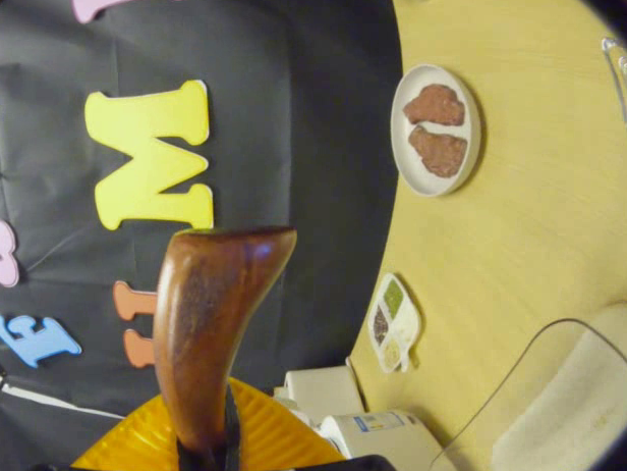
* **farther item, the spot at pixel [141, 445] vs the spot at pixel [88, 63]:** spot at pixel [88, 63]
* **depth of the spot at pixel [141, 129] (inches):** 23.6
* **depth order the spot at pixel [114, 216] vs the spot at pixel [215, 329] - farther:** spot at pixel [114, 216]
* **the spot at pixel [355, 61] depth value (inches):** 23.5
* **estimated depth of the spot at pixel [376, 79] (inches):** 24.4
